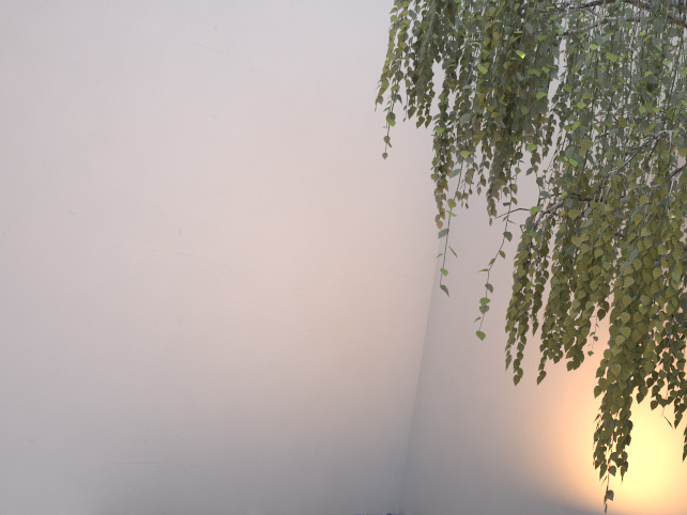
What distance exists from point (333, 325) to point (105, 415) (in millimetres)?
1058

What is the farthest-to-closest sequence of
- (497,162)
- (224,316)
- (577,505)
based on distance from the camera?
(224,316) → (577,505) → (497,162)

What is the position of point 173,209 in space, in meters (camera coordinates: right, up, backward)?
(-0.67, 0.19, -4.15)

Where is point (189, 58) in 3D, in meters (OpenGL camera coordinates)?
(-0.61, 0.82, -4.18)

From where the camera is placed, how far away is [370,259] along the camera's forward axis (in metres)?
4.65

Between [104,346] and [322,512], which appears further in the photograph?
[322,512]

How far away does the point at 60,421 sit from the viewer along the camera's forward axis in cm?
394

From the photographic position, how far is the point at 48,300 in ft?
12.8

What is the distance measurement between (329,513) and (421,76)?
277cm

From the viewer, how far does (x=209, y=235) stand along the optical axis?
4230 millimetres

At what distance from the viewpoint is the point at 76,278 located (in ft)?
13.0

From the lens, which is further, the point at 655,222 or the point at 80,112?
the point at 80,112

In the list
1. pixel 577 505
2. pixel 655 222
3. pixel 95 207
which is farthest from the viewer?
pixel 95 207

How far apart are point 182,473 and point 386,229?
4.82 feet

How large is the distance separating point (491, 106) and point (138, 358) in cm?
223

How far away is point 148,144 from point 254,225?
1.79 ft

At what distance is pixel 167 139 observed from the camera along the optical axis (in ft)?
13.6

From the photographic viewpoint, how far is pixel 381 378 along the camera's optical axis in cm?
470

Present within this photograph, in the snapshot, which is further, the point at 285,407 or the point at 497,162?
the point at 285,407

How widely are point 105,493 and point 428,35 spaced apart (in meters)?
2.50

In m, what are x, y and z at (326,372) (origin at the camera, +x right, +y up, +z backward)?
(-0.06, -0.56, -4.54)

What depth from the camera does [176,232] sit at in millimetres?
4154

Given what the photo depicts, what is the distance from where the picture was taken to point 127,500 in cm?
407
